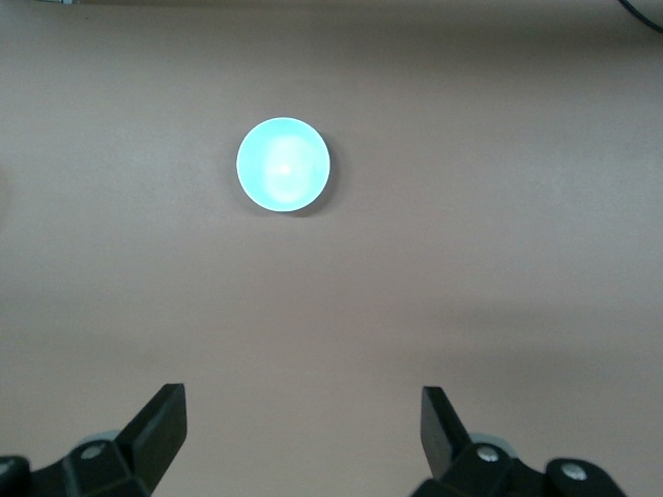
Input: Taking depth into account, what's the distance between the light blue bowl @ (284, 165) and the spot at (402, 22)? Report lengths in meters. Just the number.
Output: 0.252
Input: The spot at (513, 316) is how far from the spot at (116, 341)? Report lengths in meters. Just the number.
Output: 0.573
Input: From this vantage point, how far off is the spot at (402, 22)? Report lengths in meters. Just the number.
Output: 0.541
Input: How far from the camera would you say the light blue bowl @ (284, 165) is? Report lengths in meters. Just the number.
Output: 0.554
